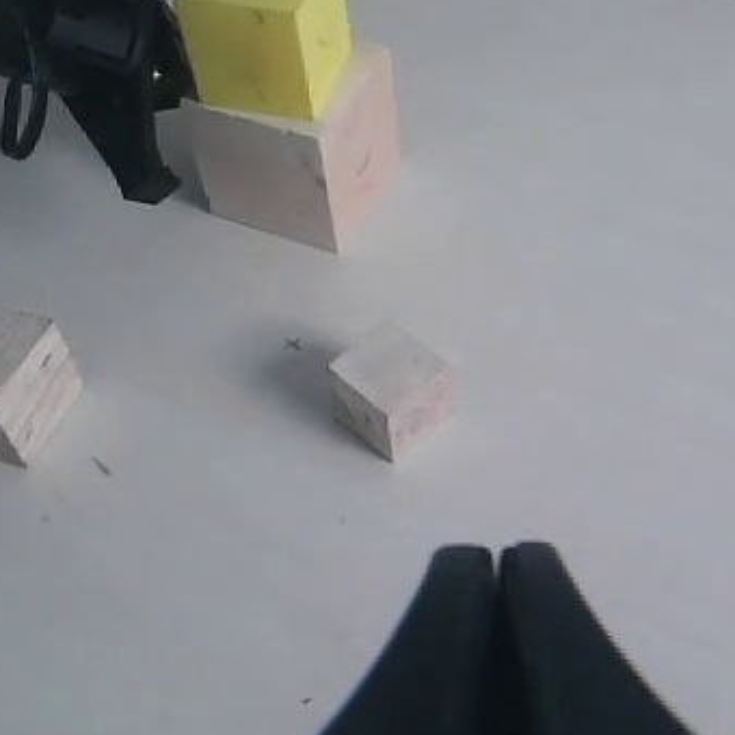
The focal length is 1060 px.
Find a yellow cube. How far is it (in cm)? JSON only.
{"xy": [262, 18], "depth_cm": 47.8}
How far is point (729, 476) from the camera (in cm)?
48.1
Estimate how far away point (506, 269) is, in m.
0.56
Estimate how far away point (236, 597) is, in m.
0.45
